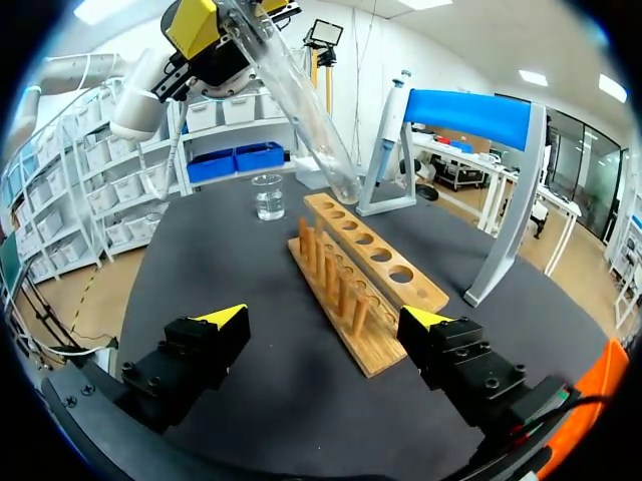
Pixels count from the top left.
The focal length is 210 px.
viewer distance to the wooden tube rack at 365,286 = 25.6 cm
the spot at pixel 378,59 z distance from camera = 204.2 cm
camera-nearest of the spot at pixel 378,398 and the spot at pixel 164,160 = the spot at pixel 378,398
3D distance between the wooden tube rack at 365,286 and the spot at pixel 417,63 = 362.7 cm
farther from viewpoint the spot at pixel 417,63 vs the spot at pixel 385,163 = the spot at pixel 417,63
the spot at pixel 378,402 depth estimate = 14.2 cm
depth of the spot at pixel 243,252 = 34.3 cm
